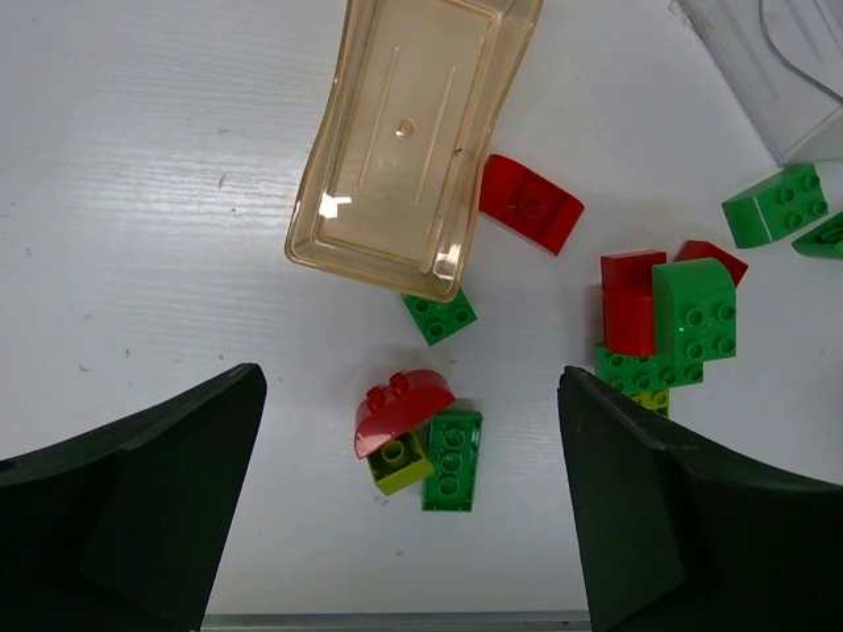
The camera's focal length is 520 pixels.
1. How far is it, along the gripper's heading, from the fingertips to the red curved lego near (414,395)? Measure in cm.
6.7 centimetres
